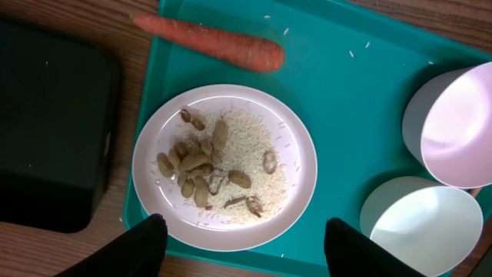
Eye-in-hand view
### How far must I translate sideways so my jaws align with the white bowl at (x=423, y=218) (centimeters)?
right: 21.6

### Tool tip moves 8 centimeters along its heading. Still short of the white bowl at (x=423, y=218) afterwards? Return a boolean.
True

### How far are the pincers' tips from the orange carrot at (x=248, y=51) (centimeters)?
15.7

